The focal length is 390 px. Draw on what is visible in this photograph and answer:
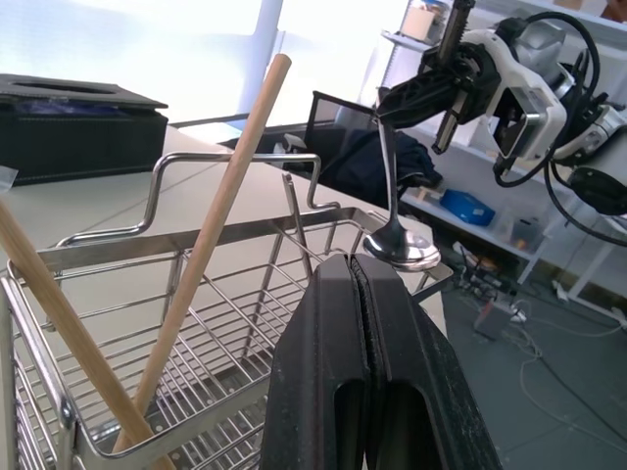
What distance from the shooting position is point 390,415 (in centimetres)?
6.1

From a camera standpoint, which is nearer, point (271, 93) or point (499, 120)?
point (271, 93)

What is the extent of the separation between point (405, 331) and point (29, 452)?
0.164 meters

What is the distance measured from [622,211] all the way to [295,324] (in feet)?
1.291

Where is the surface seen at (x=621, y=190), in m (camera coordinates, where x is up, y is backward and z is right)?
(0.041, -0.328, 0.268)

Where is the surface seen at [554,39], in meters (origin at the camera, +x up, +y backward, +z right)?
(0.155, -0.297, 0.189)

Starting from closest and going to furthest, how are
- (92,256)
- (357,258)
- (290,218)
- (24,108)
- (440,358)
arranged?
1. (440,358)
2. (357,258)
3. (92,256)
4. (290,218)
5. (24,108)

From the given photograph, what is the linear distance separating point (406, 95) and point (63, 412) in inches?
10.39

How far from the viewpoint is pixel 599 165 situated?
1.098ft

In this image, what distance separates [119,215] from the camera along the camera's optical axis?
457 millimetres

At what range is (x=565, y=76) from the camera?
31.3 cm

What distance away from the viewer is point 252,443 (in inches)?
9.06

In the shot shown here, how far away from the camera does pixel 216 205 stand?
0.529 ft

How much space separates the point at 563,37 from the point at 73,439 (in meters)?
0.395

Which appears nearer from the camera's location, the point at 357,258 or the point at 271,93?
the point at 357,258

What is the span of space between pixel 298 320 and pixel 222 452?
13.0 cm

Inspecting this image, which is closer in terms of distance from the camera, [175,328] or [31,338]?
[31,338]

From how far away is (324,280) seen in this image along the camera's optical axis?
0.257 feet

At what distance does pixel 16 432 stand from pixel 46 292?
0.205ft

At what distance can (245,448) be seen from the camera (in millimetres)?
230

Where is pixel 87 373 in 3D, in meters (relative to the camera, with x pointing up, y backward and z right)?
(-0.049, -0.139, -0.081)

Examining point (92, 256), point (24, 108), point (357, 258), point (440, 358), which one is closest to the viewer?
point (440, 358)

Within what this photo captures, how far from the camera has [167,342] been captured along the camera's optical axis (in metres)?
0.157
